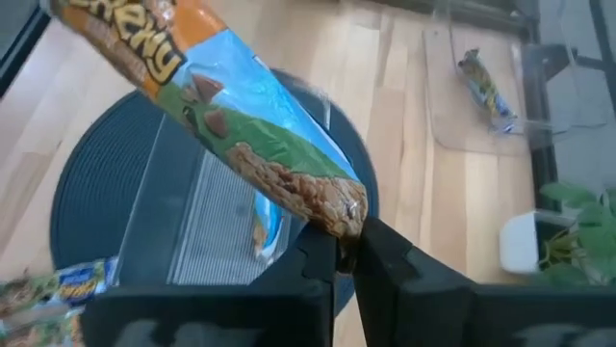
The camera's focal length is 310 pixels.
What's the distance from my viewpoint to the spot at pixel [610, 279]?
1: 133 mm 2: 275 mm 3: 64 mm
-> 2
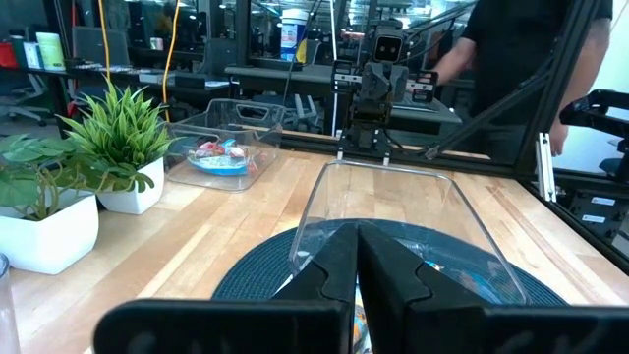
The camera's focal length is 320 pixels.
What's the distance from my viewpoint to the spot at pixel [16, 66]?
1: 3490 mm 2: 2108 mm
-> 2
